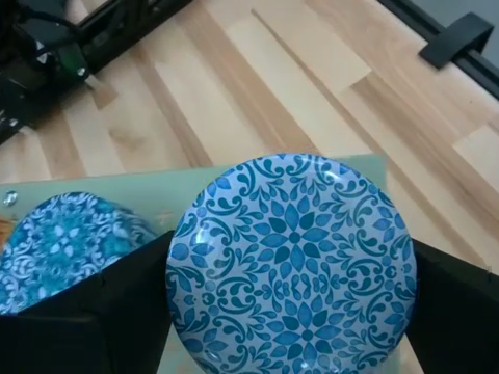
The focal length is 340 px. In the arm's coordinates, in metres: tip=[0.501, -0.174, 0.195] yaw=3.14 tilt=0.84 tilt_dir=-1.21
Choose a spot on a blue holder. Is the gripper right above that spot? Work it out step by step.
Blue holder: at (292, 229)
Where the gripper would land: (283, 248)
Offset right in the picture ≈ 0.011 m
Offset up in the picture ≈ -0.003 m
Picture right, in the arm's axes = (cos(yaw), sin(yaw)) = (cos(3.14), sin(3.14)) = (-1.000, 0.002)
Picture up, in the arm's axes = (-sin(yaw), cos(yaw)) = (-0.002, -1.000)
Move = offset right × picture right + offset up × picture up = 0.011 × (-1.000, 0.002) + (-0.003) × (-0.002, -1.000) = (-0.011, 0.003) m
Goal = tip + move = (0.501, -0.174) + (-0.011, 0.003) = (0.490, -0.171) m
Distance to move = √((-0.011)² + 0.003²) = 0.011 m
Lined up (within 0.02 m)? 0.011 < 0.02, so yes
